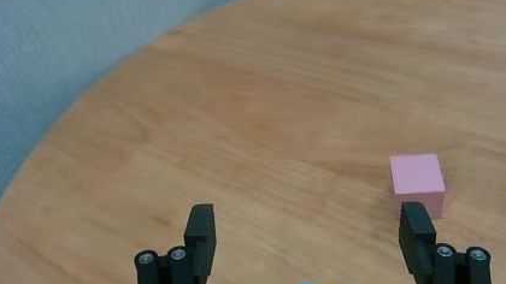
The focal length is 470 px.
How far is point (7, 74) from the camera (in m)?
0.434
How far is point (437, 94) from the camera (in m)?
0.392
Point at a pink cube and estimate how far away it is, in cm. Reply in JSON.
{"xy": [418, 179], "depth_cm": 29.5}
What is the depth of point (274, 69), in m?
0.453
